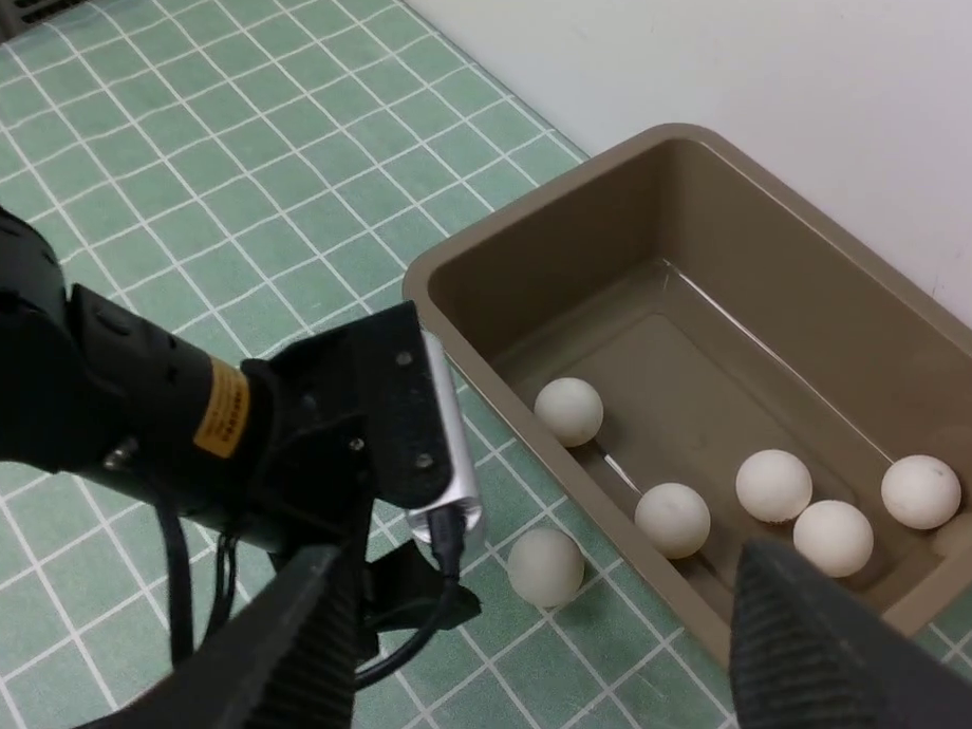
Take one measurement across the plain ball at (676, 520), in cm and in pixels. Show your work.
Real size ~ 4.0 cm
Endpoints: (650, 488), (699, 549)
Size in pixels = sqrt((699 - 650)**2 + (549 - 488)**2) = 78 px
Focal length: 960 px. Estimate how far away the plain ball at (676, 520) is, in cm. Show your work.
Distance from the camera = focal length * real size / size in pixels = 960 * 4.0 / 78 = 49.2 cm
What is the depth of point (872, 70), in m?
0.477
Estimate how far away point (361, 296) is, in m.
0.623
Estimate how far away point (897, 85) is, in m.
0.470
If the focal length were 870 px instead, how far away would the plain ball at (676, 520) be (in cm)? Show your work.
Distance from the camera = focal length * real size / size in pixels = 870 * 4.0 / 78 = 44.6 cm
